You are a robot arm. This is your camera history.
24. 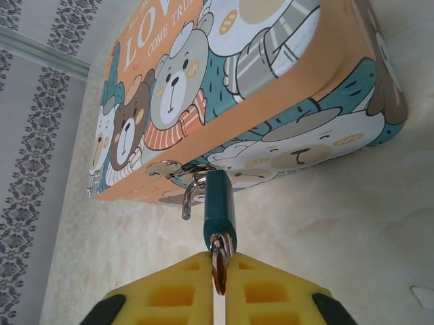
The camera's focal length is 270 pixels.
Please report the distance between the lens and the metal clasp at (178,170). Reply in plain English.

The photo places the metal clasp at (178,170) at a depth of 124mm.

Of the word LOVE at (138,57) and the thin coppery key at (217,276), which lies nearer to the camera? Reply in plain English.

In the comparison between the word LOVE at (138,57) and the thin coppery key at (217,276), the closer to the camera is the thin coppery key.

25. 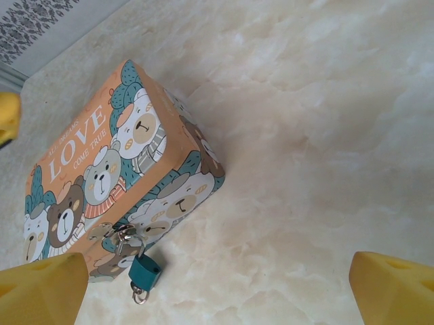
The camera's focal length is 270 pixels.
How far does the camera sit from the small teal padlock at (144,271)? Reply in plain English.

The camera is separated from the small teal padlock at (144,271) by 213mm.

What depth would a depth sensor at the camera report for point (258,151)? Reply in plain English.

The scene depth at point (258,151) is 212mm.

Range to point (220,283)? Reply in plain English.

Seen from the camera, point (220,283) lies at a depth of 193mm.

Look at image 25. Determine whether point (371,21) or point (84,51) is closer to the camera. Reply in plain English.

In the comparison between point (371,21) and point (84,51), the closer to the camera is point (371,21).

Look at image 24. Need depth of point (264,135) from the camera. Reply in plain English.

The distance from the camera to point (264,135) comes out to 100mm.

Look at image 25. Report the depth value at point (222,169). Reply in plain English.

From where the picture was taken, point (222,169) is about 225mm away.

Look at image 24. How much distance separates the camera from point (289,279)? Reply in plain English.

Along the camera's viewing axis, point (289,279) is 71mm out.

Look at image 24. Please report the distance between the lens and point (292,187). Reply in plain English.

Point (292,187) sits 142mm from the camera.

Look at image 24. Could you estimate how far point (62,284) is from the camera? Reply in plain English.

Point (62,284) sits 463mm from the camera.

